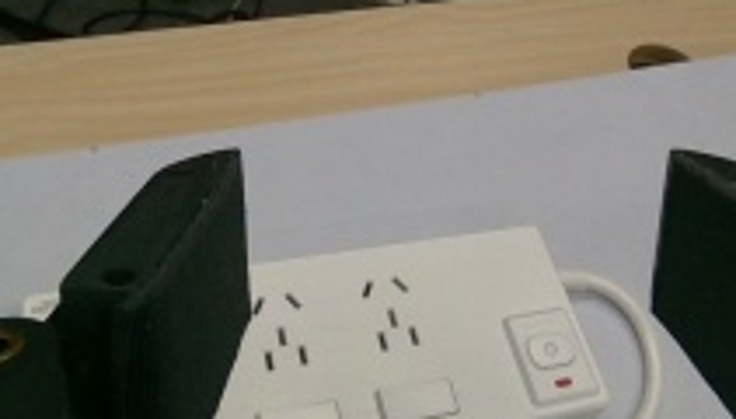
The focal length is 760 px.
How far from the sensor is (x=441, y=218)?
14.27 inches

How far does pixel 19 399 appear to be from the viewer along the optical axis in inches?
2.59

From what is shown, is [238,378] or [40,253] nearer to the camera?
[238,378]

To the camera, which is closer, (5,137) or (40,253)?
(40,253)

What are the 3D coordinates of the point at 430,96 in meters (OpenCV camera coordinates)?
(0.037, -0.065, 0.435)

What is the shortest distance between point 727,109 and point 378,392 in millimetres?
281

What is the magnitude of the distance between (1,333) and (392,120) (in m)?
0.331

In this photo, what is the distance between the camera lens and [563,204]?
0.374m

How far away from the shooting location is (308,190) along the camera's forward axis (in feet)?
1.193

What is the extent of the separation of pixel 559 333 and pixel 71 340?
0.829ft

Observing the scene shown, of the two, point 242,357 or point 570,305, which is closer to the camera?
point 242,357

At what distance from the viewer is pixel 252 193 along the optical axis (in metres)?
0.360

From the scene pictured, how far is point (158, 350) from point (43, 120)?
0.358m

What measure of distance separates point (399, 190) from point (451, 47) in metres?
0.134

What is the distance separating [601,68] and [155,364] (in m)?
0.439

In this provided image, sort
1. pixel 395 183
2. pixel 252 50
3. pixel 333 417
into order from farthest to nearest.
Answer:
1. pixel 252 50
2. pixel 395 183
3. pixel 333 417

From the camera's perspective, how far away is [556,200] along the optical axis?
1.229 ft

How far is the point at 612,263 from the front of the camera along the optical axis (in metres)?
0.354

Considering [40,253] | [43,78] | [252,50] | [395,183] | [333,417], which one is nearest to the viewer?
[333,417]

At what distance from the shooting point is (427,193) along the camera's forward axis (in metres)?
0.370

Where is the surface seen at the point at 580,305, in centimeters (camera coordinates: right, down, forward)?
(9.7, 4.4, 34.1)

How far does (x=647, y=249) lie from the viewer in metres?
0.363

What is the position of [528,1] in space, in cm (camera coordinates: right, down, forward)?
(10.7, -13.8, 49.7)
